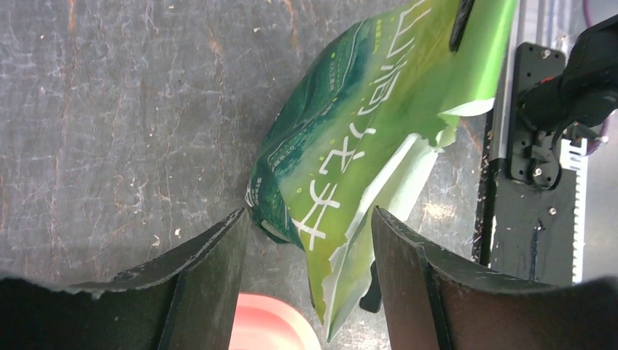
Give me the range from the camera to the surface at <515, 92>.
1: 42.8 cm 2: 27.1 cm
1: 42.8 cm
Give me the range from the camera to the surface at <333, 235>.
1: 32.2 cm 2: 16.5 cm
2: 16.5 cm
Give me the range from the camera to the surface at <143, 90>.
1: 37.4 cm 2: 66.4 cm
1: 37.4 cm
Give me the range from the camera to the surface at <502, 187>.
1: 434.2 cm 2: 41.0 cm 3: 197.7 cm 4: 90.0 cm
2: 41.0 cm
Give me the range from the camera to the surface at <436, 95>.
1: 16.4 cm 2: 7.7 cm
1: 16.4 cm
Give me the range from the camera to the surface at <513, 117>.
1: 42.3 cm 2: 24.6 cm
1: 42.3 cm
